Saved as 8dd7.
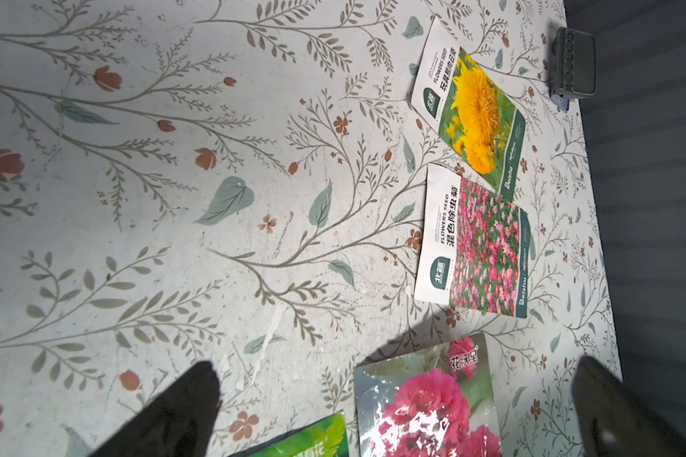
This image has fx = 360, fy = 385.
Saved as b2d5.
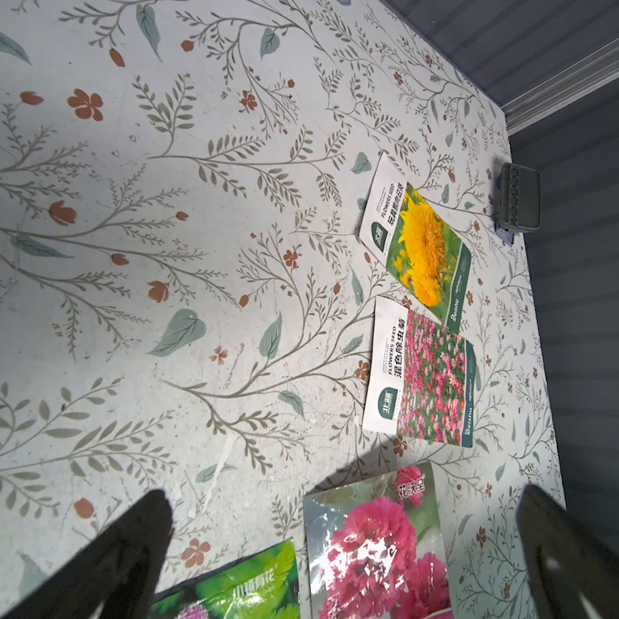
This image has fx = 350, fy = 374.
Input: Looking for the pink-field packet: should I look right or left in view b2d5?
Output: right
